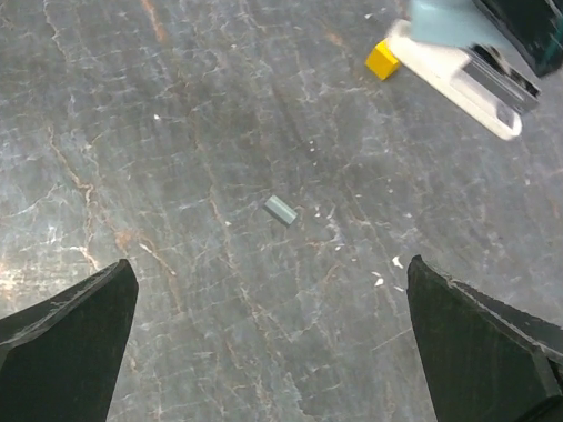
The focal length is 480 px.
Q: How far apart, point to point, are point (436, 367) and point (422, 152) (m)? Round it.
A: ~0.35 meters
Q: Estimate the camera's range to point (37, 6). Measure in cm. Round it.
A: ~40 centimeters
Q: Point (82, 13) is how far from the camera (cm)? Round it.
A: ~41 centimeters
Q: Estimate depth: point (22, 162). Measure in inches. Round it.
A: ~13 inches
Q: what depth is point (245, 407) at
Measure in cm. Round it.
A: ~32 centimeters
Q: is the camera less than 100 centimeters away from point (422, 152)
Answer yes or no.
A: yes
